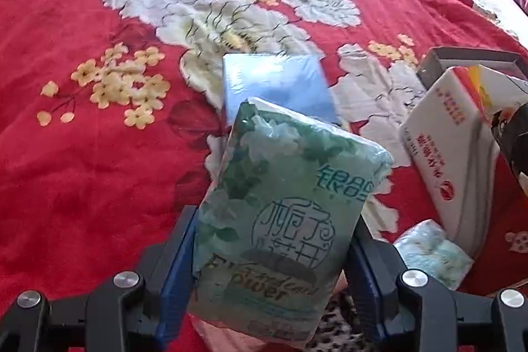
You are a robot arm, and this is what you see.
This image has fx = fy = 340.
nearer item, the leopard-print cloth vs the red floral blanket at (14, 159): the leopard-print cloth
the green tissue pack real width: 0.047 metres
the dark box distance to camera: 0.237 metres
